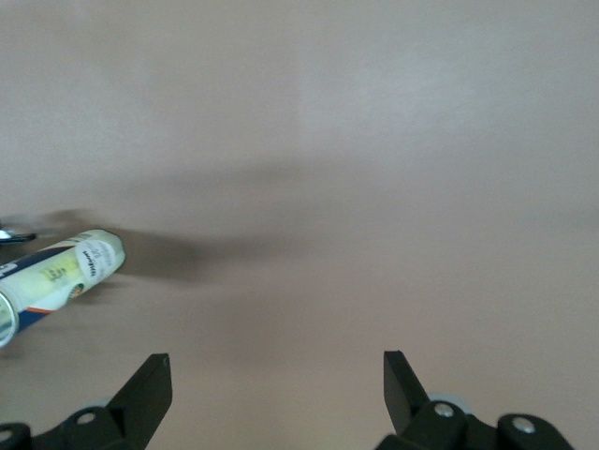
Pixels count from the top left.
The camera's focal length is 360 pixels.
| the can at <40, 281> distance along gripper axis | 231mm. |
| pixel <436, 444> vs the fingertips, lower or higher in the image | Lower. |
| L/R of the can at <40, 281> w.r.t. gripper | Left. |
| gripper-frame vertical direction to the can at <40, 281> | Down. |
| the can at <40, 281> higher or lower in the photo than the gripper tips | Higher. |
